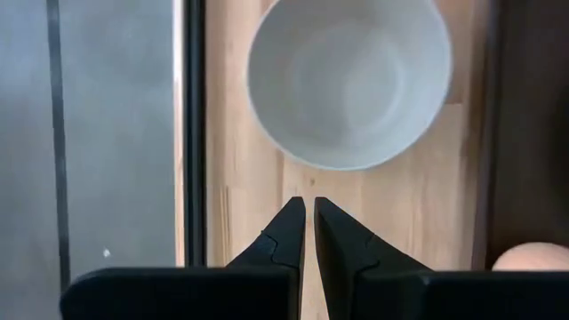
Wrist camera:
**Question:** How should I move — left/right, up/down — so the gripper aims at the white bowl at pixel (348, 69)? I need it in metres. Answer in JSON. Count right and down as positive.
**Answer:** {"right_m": 0.054, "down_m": -0.044}

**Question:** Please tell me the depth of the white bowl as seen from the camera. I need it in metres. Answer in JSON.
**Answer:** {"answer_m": 0.298}

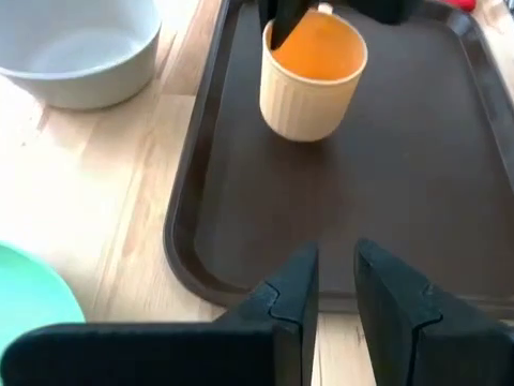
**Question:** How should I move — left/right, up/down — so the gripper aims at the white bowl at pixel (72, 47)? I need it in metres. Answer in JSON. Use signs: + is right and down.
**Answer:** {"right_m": -0.280, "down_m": -0.080}

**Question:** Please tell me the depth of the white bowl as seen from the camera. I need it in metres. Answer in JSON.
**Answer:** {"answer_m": 0.390}

